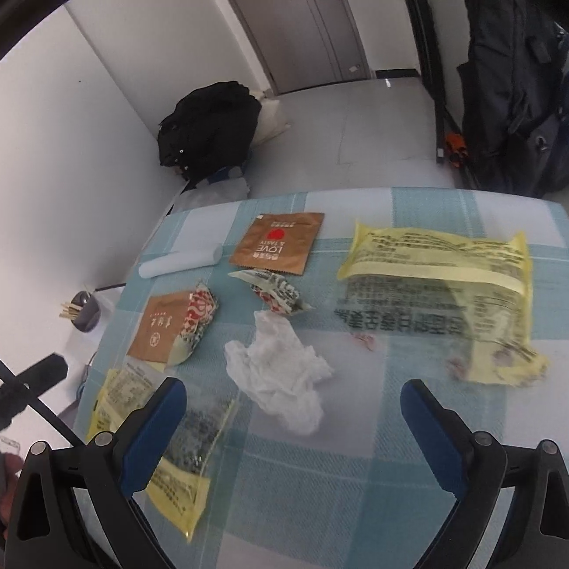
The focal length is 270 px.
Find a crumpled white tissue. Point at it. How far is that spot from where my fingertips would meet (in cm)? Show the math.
Where the fingertips would meet: at (297, 378), depth ≈ 12.9 cm
Crumpled white tissue: at (279, 372), depth ≈ 14.9 cm
Ahead = object depth - fingertip depth = 14.9 - 12.9 = 2.0 cm
Right of the fingertips ≈ -1.0 cm
Down from the fingertips ≈ 0.2 cm
Total distance = √(ahead² + right² + down²) = √(2.0² + (-1.0)² + 0.2²) = 2.2 cm
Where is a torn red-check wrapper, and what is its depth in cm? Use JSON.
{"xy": [279, 291], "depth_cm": 16.6}
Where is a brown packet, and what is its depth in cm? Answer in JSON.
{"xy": [279, 243], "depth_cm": 20.2}
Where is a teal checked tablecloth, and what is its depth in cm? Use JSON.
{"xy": [376, 460], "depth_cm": 11.7}
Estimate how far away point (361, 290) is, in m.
0.15
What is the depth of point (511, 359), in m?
0.10
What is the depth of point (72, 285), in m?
0.69
